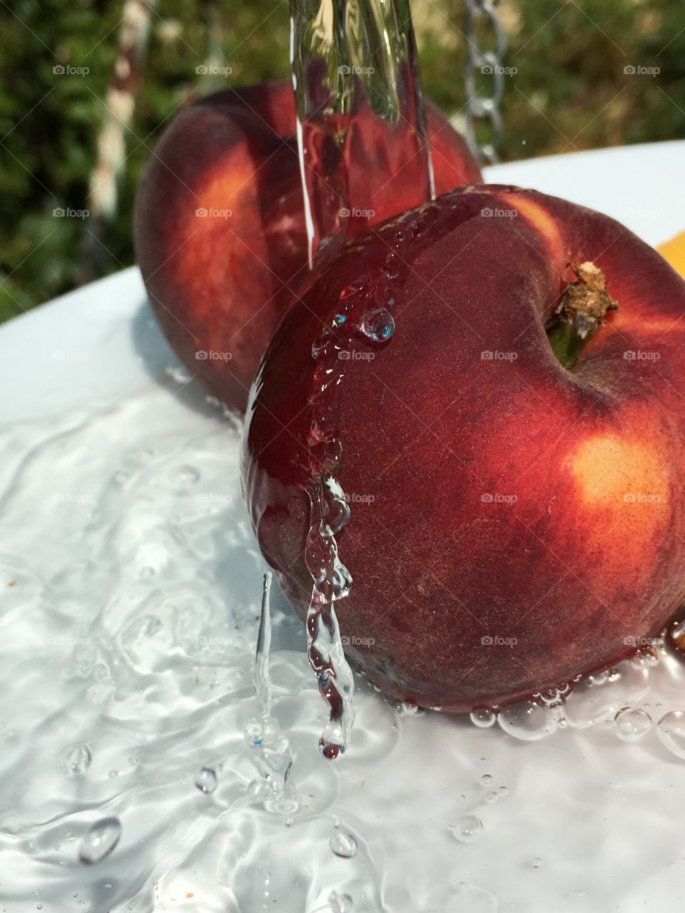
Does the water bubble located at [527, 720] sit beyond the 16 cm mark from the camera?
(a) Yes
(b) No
a
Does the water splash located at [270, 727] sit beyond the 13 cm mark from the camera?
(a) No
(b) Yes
b
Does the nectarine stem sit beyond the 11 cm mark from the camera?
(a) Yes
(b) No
a
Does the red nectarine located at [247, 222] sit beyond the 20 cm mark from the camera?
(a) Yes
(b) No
a
